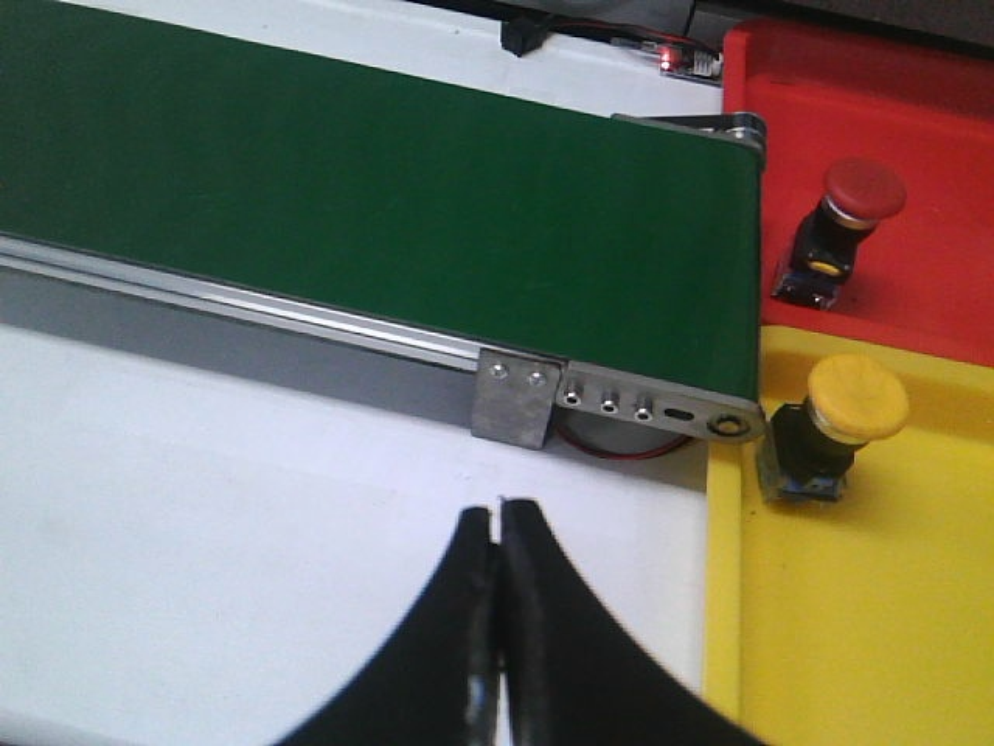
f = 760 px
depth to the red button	14 in.
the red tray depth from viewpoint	20 in.
